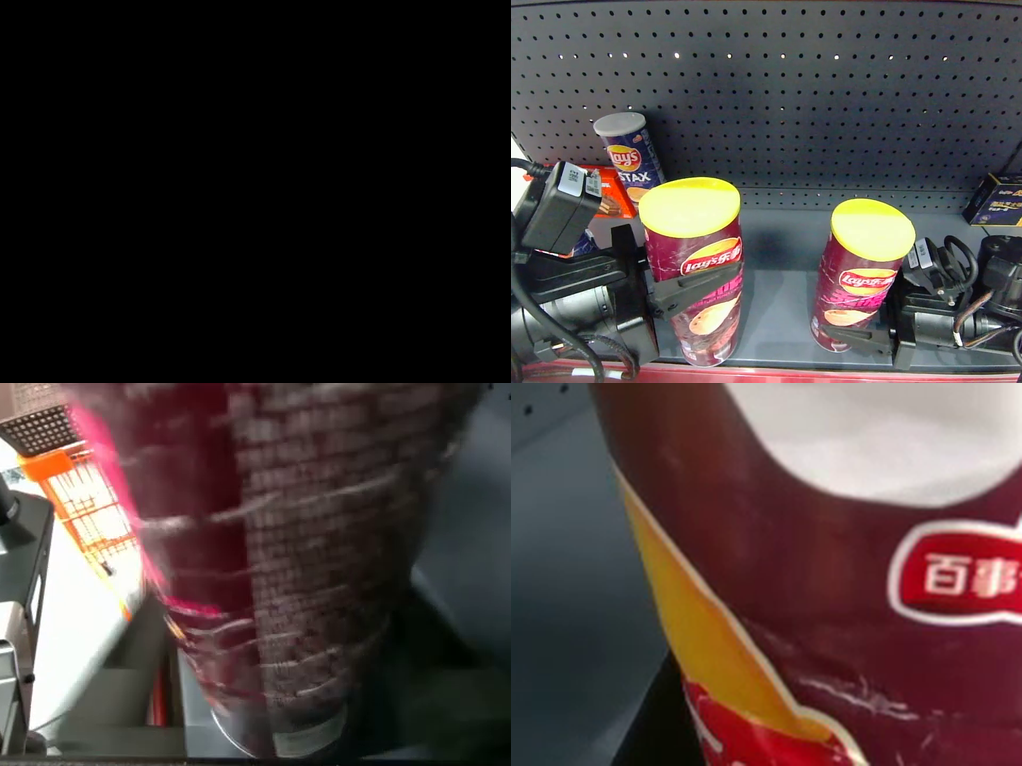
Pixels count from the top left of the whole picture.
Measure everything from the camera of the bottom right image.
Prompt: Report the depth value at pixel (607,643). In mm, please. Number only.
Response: 315

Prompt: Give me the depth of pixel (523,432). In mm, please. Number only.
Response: 397

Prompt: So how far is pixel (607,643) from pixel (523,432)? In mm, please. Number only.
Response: 142

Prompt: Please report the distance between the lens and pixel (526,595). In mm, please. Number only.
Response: 331

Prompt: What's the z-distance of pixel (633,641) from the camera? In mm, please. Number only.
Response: 317

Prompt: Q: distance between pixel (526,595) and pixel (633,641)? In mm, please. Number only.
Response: 53

